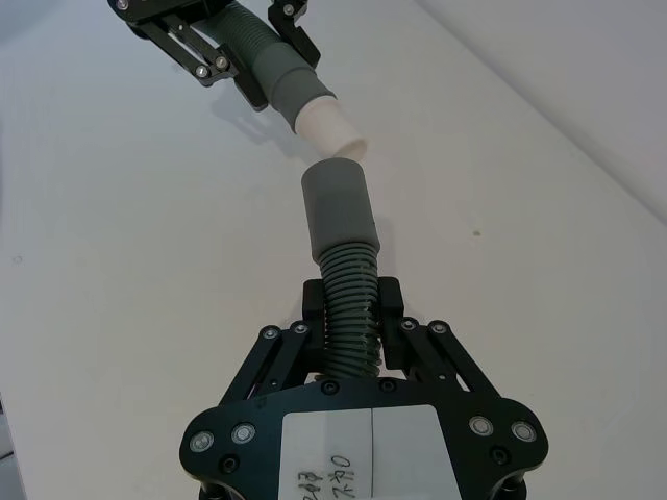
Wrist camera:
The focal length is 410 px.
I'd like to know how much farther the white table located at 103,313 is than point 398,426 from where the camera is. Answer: roughly 20.2 cm
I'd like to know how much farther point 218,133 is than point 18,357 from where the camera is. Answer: roughly 9.3 cm
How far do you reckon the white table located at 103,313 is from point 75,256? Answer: roughly 5.9 cm
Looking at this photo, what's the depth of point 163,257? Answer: roughly 32.6 cm
